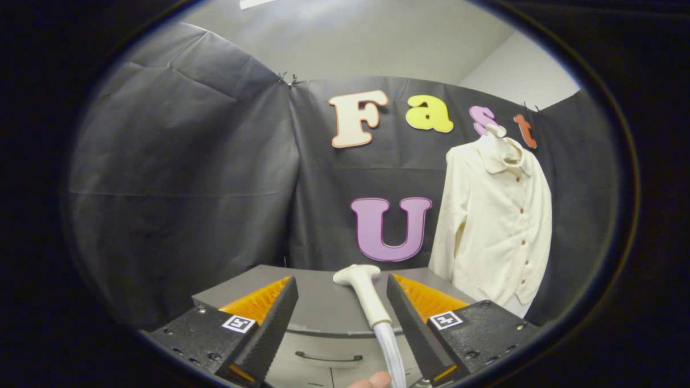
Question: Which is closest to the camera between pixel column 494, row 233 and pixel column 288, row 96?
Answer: pixel column 494, row 233

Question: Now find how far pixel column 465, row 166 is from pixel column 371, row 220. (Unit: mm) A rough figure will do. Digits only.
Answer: 420

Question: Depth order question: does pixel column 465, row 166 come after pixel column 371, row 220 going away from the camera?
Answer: No

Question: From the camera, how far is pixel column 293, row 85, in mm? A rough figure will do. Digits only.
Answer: 779

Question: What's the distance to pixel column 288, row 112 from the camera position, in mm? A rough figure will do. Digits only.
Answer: 726

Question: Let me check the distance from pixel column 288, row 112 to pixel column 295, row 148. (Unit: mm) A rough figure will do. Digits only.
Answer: 212

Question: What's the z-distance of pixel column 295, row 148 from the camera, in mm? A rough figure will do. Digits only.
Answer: 700

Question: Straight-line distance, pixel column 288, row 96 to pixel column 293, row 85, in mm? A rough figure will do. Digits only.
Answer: 111

